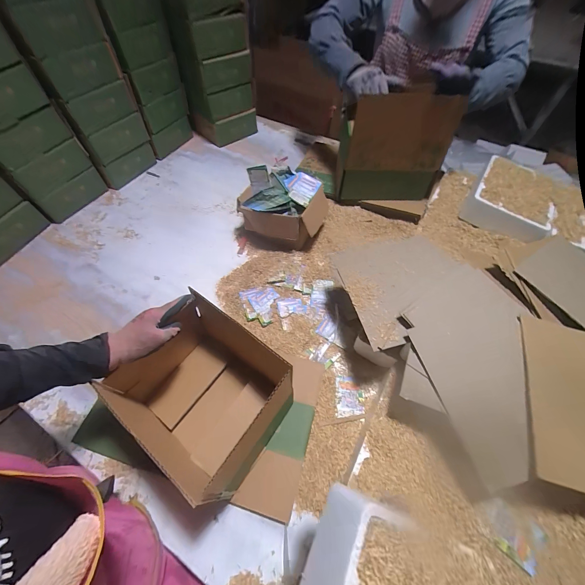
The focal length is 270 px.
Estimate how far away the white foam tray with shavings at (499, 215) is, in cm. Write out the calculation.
Edges: (474, 183), (552, 233)
True size ≈ 25.0 cm
Size in the image = sqrt((552 - 474)^2 + (233 - 183)^2) = 93 px
Distance = focal length * true size / size in the image = 270 * 25.0 / 93 = 72.6 cm
